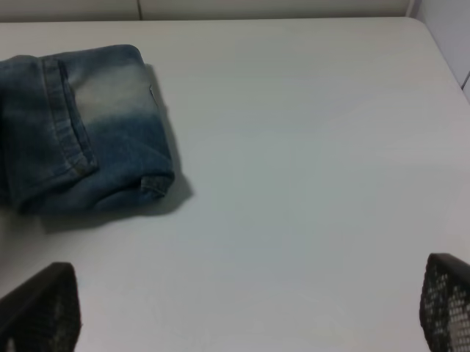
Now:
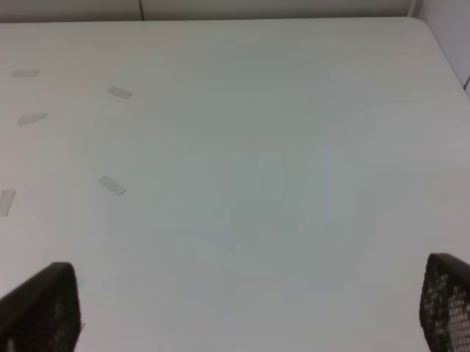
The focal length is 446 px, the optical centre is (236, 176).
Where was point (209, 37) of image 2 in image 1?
[207, 36]
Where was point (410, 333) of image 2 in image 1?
[409, 333]
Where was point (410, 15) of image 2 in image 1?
[408, 15]
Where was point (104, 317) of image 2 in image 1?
[103, 318]
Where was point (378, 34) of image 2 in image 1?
[376, 33]
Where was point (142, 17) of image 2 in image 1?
[140, 17]
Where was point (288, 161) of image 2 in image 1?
[287, 161]
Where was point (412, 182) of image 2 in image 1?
[411, 182]
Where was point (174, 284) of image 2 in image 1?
[173, 284]
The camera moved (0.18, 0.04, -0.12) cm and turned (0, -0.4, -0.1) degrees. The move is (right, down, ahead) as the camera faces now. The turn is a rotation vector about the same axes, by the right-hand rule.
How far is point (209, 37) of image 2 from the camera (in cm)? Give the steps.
Match in image 1: (207, 36)
Lens distortion: small
Corrected for the turn = (207, 36) rotated by (0, 0.4, 0.1) degrees = (210, 36)
Shift in x = 210 - 209 = 1 px, too small to triangulate
Depth by eye ≈ 64.6 cm
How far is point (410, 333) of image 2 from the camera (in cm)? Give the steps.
Match in image 1: (409, 333)
Lens distortion: small
Corrected for the turn = (409, 333) rotated by (0, 0.4, 0.1) degrees = (412, 334)
Shift in x = 412 - 410 = 2 px, too small to triangulate
Depth by eye ≈ 37.4 cm
